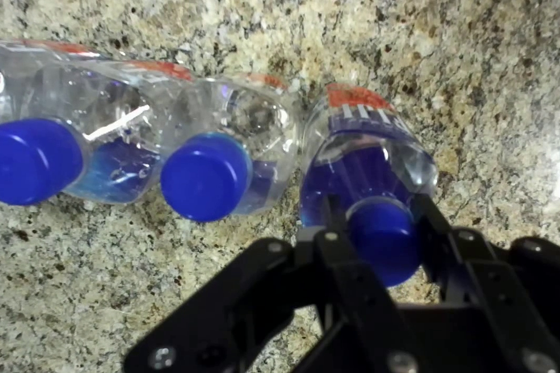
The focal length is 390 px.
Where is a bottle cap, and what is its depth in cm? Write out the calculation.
Position in the image: (383, 235)
Opposite edges: (374, 202), (396, 285)
Size in pixels = sqrt((396 - 374)**2 + (285 - 202)**2) = 86 px
Actual size ~ 3.4 cm
Distance from the camera = focal length * actual size / size in pixels = 390 * 3.4 / 86 = 15.4 cm
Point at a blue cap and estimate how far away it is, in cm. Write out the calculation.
Position in the image: (25, 150)
Opposite edges: (17, 120), (34, 203)
Size in pixels = sqrt((34 - 17)**2 + (203 - 120)**2) = 85 px
Actual size ~ 3.0 cm
Distance from the camera = focal length * actual size / size in pixels = 390 * 3.0 / 85 = 13.8 cm
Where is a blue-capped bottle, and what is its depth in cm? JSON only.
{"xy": [368, 164], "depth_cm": 17.2}
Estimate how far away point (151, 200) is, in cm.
33.2
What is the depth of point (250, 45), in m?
0.293
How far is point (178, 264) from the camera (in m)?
0.352
